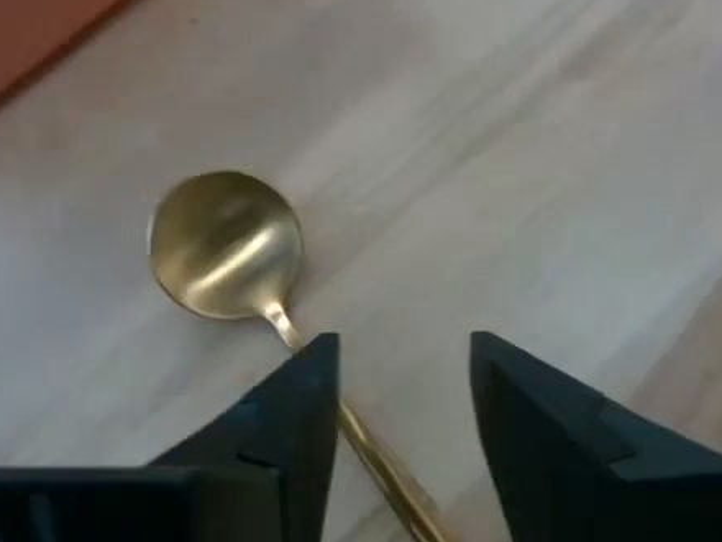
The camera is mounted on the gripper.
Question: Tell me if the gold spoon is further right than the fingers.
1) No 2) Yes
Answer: 1

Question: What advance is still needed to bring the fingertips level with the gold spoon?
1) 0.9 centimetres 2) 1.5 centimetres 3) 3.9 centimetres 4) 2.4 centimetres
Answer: 3

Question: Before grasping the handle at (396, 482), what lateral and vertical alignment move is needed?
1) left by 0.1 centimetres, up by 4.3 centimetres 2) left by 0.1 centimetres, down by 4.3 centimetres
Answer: 2

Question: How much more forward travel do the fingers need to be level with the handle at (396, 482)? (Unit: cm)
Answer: 1.3 centimetres.

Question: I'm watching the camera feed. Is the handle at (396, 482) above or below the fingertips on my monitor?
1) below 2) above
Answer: 1

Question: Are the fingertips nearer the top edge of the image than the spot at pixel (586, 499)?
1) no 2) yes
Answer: 2

